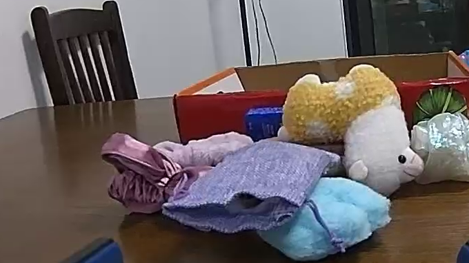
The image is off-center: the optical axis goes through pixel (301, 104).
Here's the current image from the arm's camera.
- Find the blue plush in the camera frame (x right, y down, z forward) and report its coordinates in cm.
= (3.7, 5.3, 31.3)
